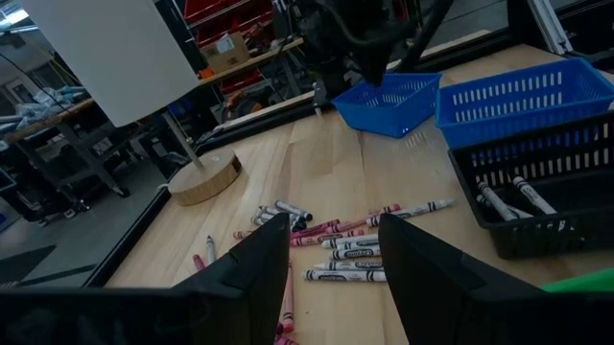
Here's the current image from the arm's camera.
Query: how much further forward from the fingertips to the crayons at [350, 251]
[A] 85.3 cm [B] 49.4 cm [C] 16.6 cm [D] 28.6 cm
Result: C
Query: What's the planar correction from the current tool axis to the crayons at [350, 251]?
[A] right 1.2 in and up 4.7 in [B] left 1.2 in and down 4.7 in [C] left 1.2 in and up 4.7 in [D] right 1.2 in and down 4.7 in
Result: D
